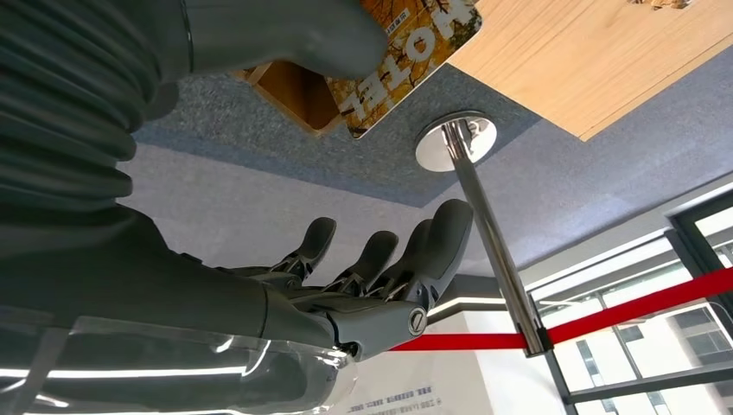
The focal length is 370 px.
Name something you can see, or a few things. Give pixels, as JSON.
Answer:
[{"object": "orange card", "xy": [416, 47]}]

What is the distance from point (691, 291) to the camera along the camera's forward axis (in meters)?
0.833
